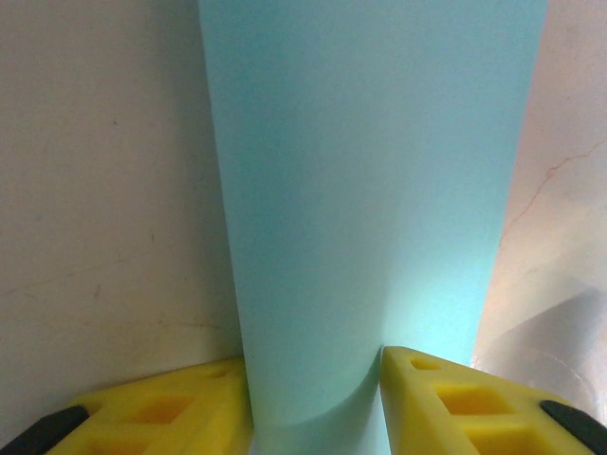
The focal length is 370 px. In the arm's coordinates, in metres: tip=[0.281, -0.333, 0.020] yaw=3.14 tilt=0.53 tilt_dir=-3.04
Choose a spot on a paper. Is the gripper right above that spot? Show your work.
Paper: pixel (370, 190)
Where the gripper would land: (310, 365)
Gap right in the picture ≈ 0.014 m
Gap up in the picture ≈ 0.044 m
Picture right, in the arm's axes = (cos(yaw), sin(yaw)) = (cos(3.14), sin(3.14)) = (-1.000, 0.002)
Picture up, in the arm's axes = (-sin(yaw), cos(yaw)) = (-0.002, -1.000)
Move = gap right × picture right + gap up × picture up = 0.014 × (-1.000, 0.002) + 0.044 × (-0.002, -1.000) = (-0.014, -0.044) m
New position = tip + move = (0.281, -0.333) + (-0.014, -0.044) = (0.267, -0.377) m
Length of the move = √((-0.014)² + (-0.044)²) = 0.046 m
Lined up (within 0.02 m)? 0.046 ≥ 0.02, so no
